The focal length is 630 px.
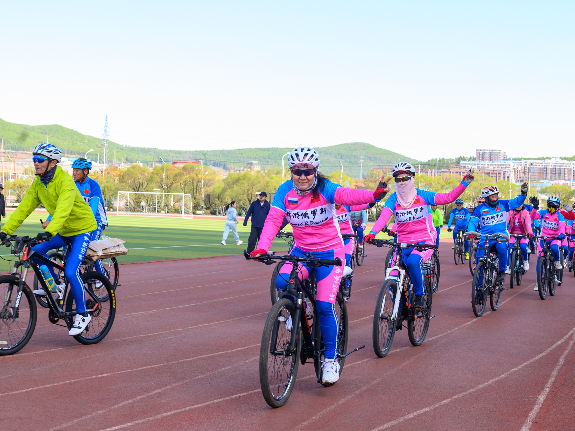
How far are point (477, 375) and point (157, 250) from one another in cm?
1627

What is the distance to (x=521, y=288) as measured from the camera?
13333 mm

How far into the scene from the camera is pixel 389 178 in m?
4.54

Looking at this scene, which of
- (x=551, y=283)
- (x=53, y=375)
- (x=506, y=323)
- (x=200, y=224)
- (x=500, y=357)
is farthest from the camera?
(x=200, y=224)

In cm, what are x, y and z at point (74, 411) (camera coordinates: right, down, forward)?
(-155, 143, 460)

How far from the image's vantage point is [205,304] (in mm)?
9871

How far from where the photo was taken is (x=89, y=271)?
9.67 m

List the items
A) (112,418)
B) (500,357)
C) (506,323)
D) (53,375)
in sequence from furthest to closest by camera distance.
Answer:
1. (506,323)
2. (500,357)
3. (53,375)
4. (112,418)

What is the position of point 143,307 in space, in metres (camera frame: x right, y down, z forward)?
(-2.16, 1.38, 9.44)

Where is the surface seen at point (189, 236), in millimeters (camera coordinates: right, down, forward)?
(-4735, 1032, 30292)

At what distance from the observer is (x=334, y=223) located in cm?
528

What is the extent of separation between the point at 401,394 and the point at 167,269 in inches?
416

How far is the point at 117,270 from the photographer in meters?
11.0

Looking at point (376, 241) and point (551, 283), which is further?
point (551, 283)

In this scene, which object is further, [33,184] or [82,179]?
[82,179]

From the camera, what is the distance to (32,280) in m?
11.4

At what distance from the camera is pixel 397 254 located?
7.15 metres

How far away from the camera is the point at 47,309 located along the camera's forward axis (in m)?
8.94

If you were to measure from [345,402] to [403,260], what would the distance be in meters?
2.55

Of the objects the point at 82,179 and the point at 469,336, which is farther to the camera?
the point at 82,179

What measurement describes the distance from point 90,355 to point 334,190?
313 cm

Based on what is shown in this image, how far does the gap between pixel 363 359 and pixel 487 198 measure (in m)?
5.46

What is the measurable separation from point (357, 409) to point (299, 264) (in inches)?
47.3
